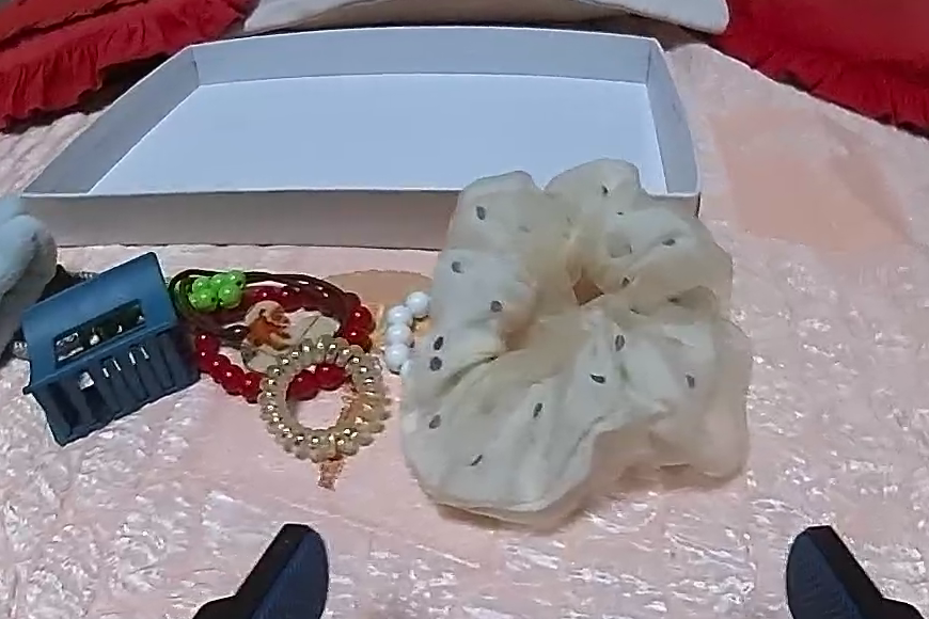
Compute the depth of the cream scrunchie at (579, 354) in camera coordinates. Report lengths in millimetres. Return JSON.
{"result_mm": 177}
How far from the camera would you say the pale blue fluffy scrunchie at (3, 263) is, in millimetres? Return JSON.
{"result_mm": 194}
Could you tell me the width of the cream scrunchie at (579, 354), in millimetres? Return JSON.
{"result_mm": 101}
